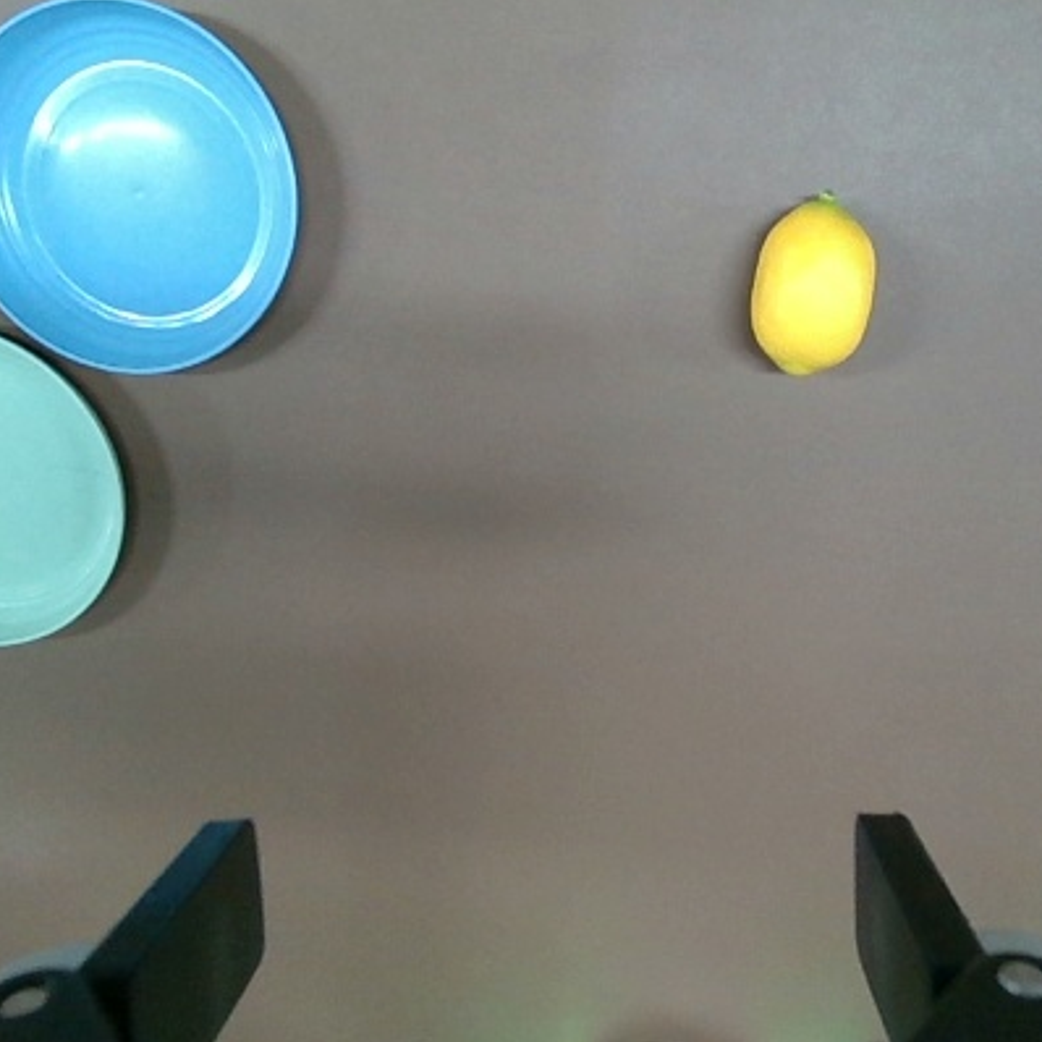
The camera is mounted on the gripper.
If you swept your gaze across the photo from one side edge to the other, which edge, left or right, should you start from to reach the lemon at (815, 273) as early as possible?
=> Right.
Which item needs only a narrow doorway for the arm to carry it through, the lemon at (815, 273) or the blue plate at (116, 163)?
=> The lemon.
